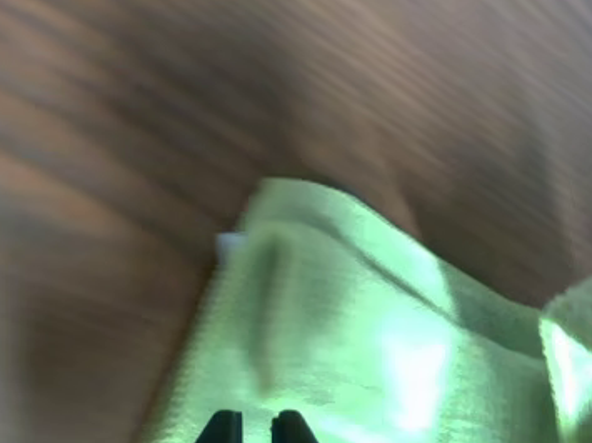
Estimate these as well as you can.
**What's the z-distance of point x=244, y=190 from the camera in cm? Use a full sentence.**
From where the picture was taken, point x=244, y=190 is about 18.3 centimeters away.

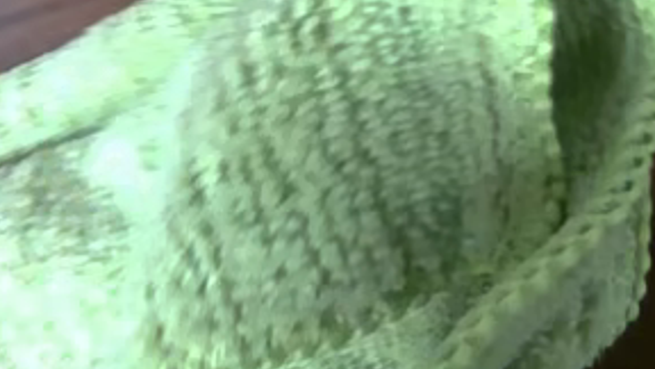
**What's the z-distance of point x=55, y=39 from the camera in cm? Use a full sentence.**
From where the picture was taken, point x=55, y=39 is about 14.2 centimeters away.

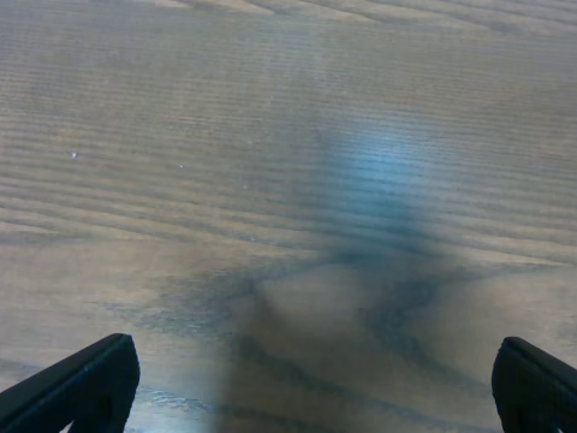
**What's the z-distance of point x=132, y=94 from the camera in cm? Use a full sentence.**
From where the picture was taken, point x=132, y=94 is about 25.0 centimeters away.

